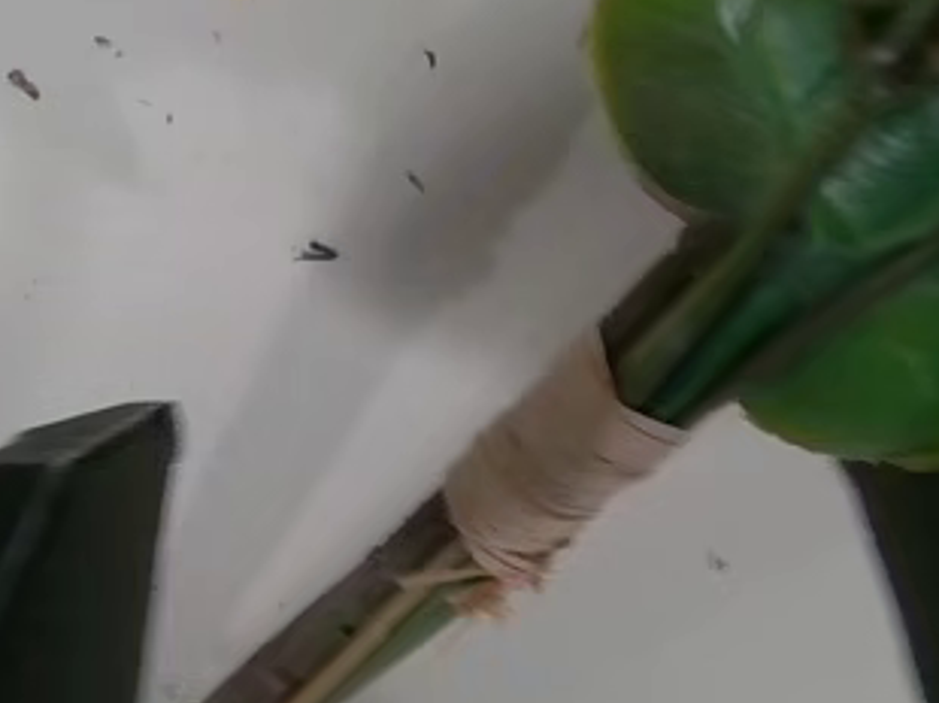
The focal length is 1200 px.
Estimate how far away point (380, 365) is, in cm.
14.1
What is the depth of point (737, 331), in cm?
8.4
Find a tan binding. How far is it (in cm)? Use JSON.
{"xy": [552, 462], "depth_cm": 10.2}
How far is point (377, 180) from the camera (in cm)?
13.1
